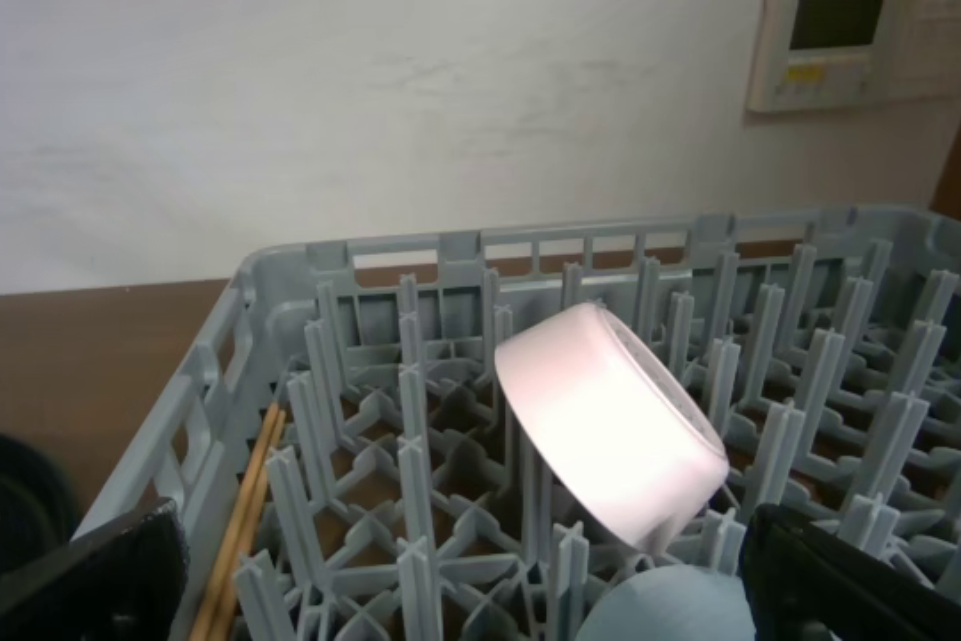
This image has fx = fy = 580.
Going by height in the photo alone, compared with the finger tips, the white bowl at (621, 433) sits higher.
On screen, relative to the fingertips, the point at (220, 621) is lower.
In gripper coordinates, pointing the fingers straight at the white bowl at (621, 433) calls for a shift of 63 mm right and 60 mm down.
